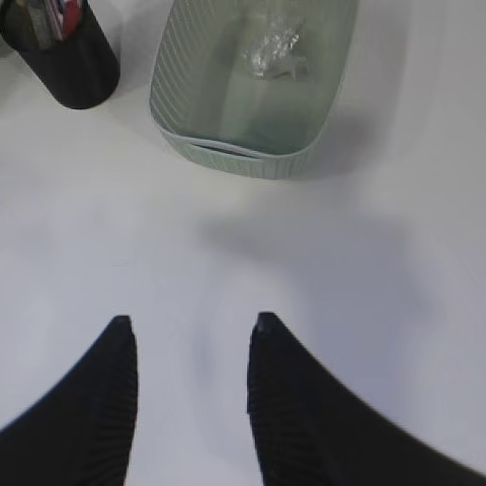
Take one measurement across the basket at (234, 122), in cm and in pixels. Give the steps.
Real size ≈ 17.4 cm
Opposite edges: (157, 56), (335, 95)
Size in pixels = √((335 − 157)² + (95 − 56)²) = 182 px
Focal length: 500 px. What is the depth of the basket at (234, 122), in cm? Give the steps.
Distance from the camera = focal length × real size ÷ size in pixels = 500 × 17.4 ÷ 182 = 47.8 cm
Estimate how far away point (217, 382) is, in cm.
42.8
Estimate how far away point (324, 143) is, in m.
0.474
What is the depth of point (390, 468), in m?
0.062
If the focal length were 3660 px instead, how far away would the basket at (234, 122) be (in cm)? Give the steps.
Distance from the camera = focal length × real size ÷ size in pixels = 3660 × 17.4 ÷ 182 = 349.9 cm
